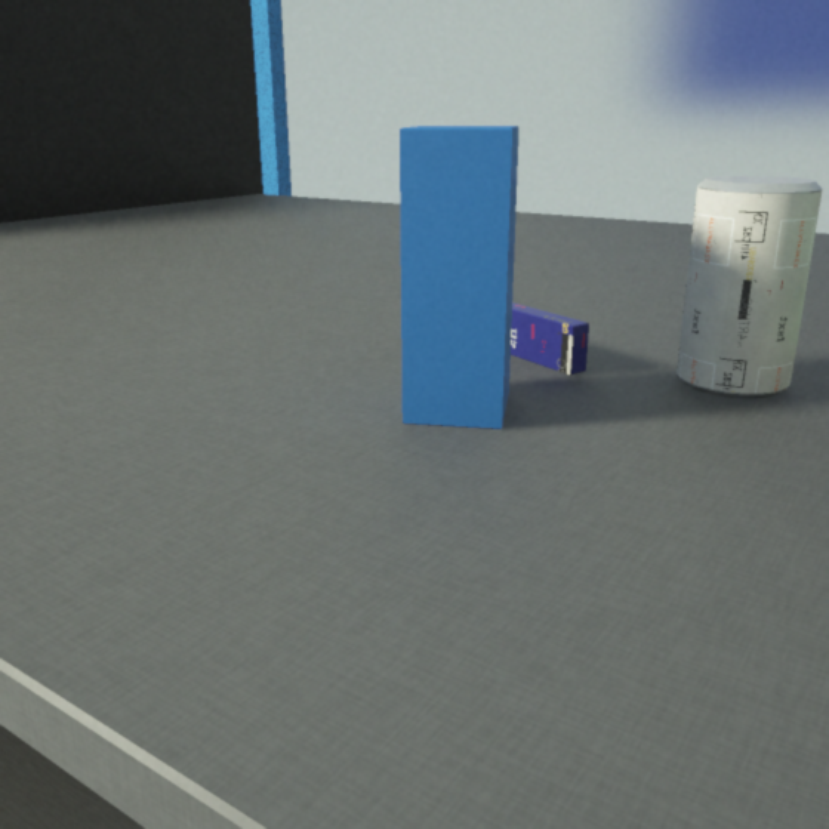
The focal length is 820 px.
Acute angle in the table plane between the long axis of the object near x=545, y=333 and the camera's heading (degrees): 35
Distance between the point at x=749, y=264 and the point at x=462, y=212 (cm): 17.0
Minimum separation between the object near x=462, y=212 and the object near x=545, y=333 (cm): 5.5
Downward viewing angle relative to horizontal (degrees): 20
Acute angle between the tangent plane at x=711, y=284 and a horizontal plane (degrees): 90
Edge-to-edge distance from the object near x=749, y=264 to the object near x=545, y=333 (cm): 5.6
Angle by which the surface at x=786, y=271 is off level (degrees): 90
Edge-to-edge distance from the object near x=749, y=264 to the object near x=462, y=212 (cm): 10.8
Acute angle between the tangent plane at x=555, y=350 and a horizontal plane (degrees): 90
